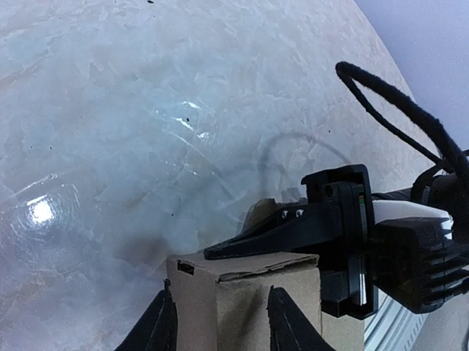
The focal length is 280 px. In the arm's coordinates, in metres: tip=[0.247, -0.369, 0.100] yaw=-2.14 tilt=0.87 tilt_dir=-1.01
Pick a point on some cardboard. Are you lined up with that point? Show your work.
Cardboard: pixel (220, 296)
Where the gripper would land if lowered straight down: (215, 298)
Error right in the image ≈ 0.001 m
Error up in the image ≈ 0.001 m
Image right, in the arm's axes = (cos(yaw), sin(yaw)) = (cos(-2.14), sin(-2.14)) = (-0.539, -0.842)
Image up, in the arm's axes = (-sin(yaw), cos(yaw)) = (0.842, -0.539)
Move = error right × image right + error up × image up = 0.001 × (-0.539, -0.842) + 0.001 × (0.842, -0.539) = (0.000, -0.001) m
Goal = tip + move = (0.247, -0.369) + (0.000, -0.001) = (0.247, -0.370) m
Length of the move = √(0.000² + (-0.001)²) = 0.001 m
Lined up (within 0.02 m)? 0.001 < 0.02, so yes
